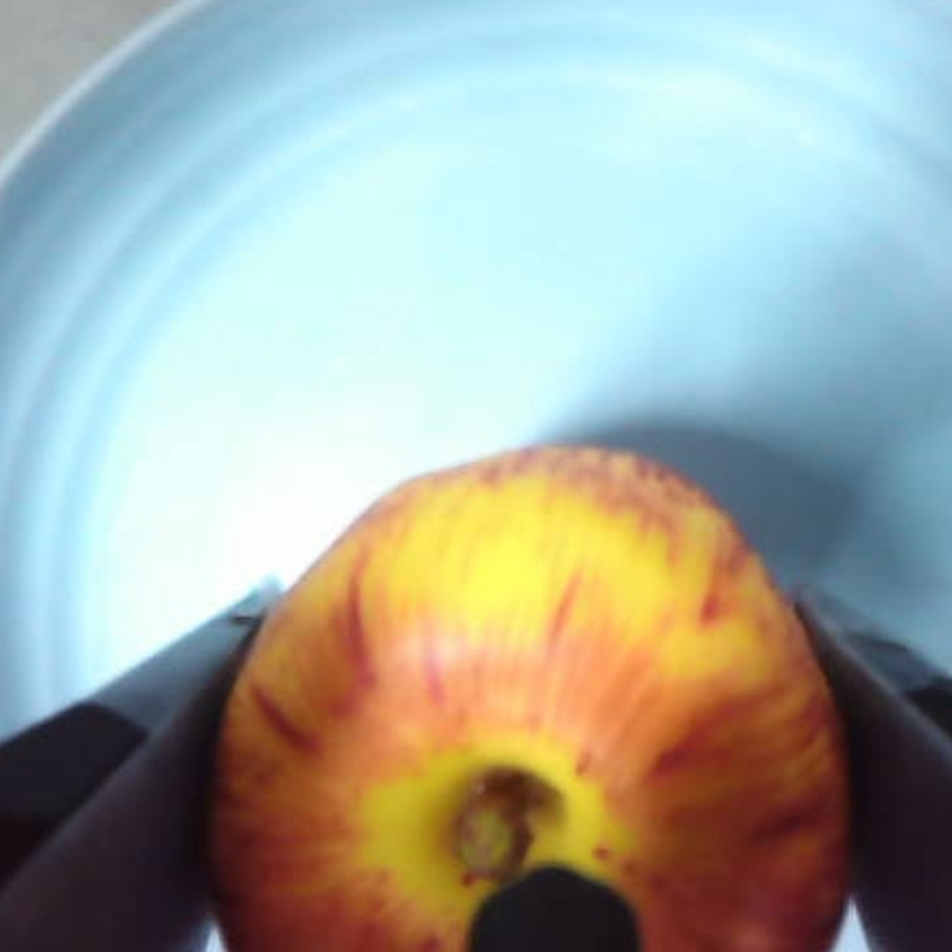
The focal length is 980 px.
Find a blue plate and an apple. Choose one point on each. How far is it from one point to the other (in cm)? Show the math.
Blue plate: at (692, 184), depth: about 14.7 cm
Apple: at (543, 666), depth: about 8.2 cm
Gap in the image plane: about 6.0 cm
Depth gap = 14.7 - 8.2 = 6.5 cm
Total distance = sqrt(gap in the image plane^2 + depth gap^2) = sqrt(6.0^2 + 6.5^2) = 8.8 cm
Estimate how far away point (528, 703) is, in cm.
8.2
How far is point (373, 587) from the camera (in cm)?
8.8
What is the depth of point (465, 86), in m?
0.15
